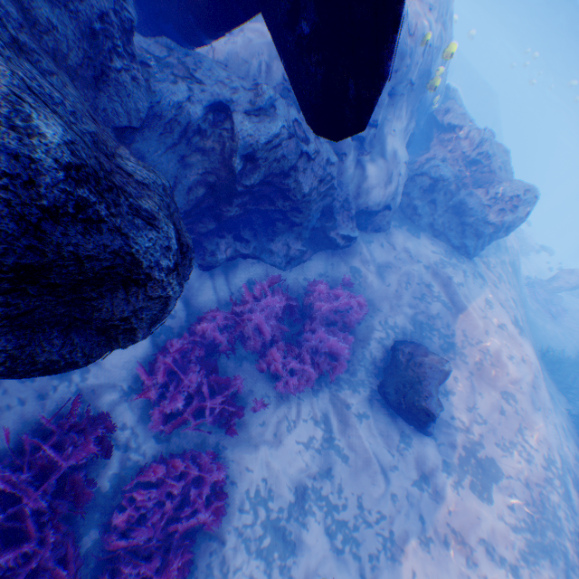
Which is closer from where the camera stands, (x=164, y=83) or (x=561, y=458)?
(x=164, y=83)

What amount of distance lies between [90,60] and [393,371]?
304 inches

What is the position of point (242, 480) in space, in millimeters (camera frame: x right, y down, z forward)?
(-871, 3576, 5410)

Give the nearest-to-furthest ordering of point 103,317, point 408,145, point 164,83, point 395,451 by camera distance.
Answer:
point 103,317, point 164,83, point 395,451, point 408,145

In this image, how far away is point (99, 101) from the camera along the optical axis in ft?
11.1

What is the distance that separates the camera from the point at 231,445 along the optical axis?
559cm

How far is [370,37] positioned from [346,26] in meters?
0.29

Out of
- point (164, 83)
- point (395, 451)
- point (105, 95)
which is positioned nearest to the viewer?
point (105, 95)

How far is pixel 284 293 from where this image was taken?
24.6 ft

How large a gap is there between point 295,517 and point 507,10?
58206mm

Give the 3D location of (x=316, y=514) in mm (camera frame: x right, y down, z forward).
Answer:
(527, 4438, 5715)

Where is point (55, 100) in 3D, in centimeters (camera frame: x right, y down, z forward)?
(-161, -130, 199)

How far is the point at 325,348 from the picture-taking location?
7090 millimetres

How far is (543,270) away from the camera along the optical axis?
2936 cm

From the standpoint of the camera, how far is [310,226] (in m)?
7.71

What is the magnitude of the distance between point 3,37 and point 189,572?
260 inches

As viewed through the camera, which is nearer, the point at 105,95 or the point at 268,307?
the point at 105,95

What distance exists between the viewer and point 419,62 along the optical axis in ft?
28.1

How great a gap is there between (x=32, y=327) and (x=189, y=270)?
1.31 metres

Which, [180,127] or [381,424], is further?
[381,424]

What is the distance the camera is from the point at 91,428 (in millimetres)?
4246

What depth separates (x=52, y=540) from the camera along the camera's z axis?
10.6 feet

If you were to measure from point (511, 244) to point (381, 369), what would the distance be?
12413 mm
